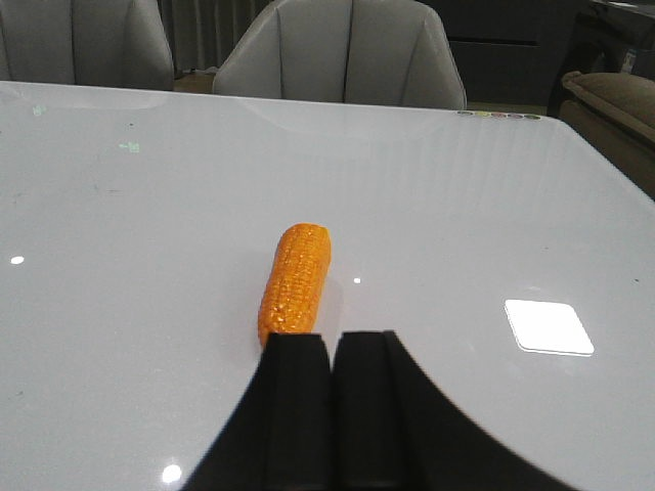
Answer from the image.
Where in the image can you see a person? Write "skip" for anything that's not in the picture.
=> skip
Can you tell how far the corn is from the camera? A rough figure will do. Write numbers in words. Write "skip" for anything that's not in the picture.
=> thirty-five centimetres
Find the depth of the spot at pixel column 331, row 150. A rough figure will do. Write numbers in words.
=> sixty-eight centimetres
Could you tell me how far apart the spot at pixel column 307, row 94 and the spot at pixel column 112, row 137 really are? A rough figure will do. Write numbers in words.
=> forty-seven centimetres
